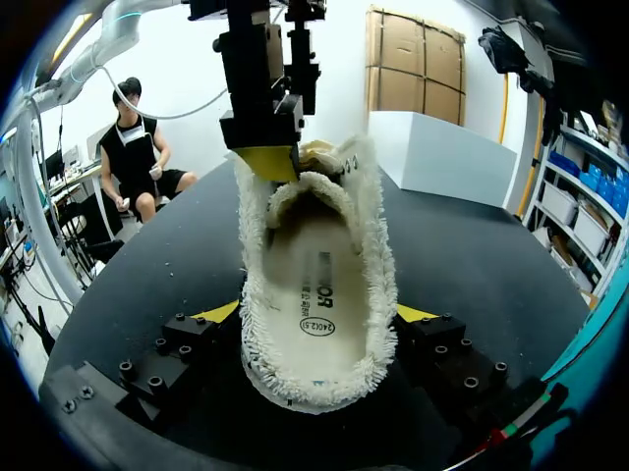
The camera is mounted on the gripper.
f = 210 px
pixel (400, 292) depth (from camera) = 0.146 m
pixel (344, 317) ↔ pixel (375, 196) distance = 0.063 m
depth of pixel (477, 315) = 0.120 m
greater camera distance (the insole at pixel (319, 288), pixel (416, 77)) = Pixel (416, 77)
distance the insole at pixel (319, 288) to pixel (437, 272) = 0.122 m
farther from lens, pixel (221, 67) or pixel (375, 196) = Pixel (221, 67)
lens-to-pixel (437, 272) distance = 0.166 m
